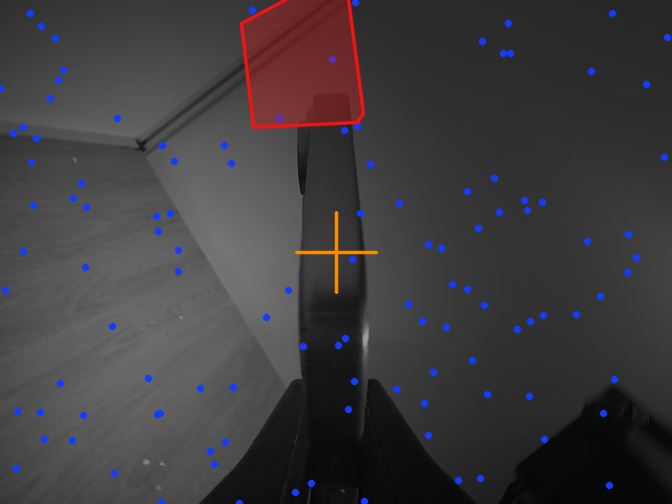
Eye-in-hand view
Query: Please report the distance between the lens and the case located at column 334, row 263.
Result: around 0.054 metres
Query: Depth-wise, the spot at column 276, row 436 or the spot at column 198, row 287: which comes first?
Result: the spot at column 276, row 436
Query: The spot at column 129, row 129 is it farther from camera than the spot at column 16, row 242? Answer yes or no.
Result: yes
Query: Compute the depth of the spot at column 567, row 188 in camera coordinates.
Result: around 0.695 metres
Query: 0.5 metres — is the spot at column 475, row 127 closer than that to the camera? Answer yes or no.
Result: no
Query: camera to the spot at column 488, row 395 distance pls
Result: around 0.791 metres
